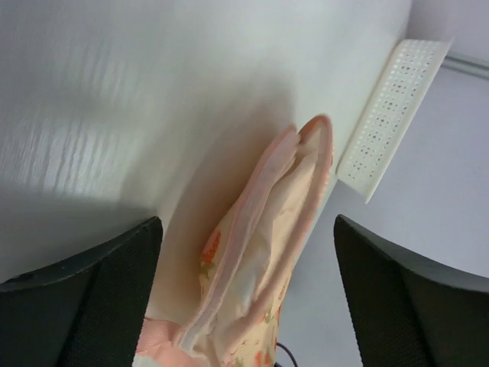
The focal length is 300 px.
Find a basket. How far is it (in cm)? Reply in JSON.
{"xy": [390, 115], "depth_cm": 55.3}
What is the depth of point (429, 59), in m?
0.526
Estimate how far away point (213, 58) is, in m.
0.134
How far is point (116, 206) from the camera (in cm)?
12.3
